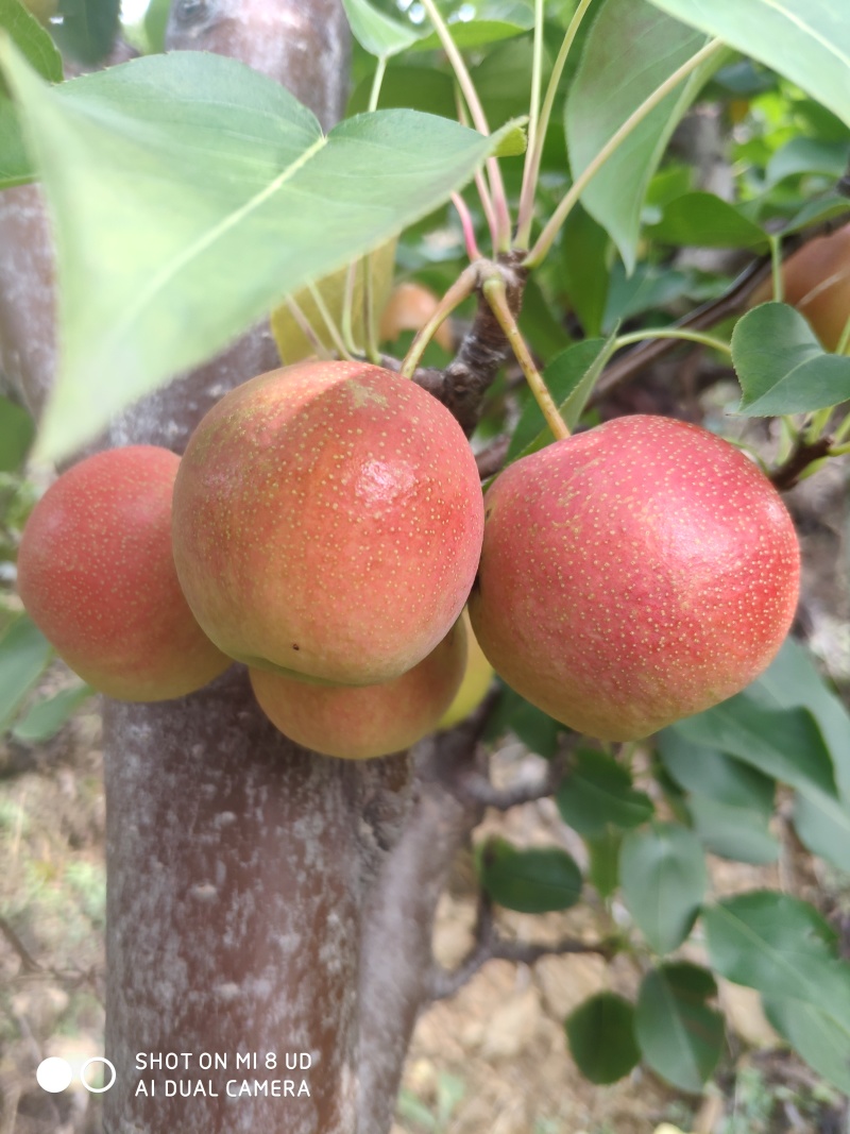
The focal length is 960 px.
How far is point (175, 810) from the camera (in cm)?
27.1
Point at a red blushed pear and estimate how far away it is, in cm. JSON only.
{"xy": [634, 576], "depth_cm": 19.3}
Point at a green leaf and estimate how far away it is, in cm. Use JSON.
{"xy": [766, 741], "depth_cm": 30.5}
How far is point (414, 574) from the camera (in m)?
0.184
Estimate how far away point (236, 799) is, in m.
0.270
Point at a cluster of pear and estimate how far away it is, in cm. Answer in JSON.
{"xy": [404, 555], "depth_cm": 18.2}
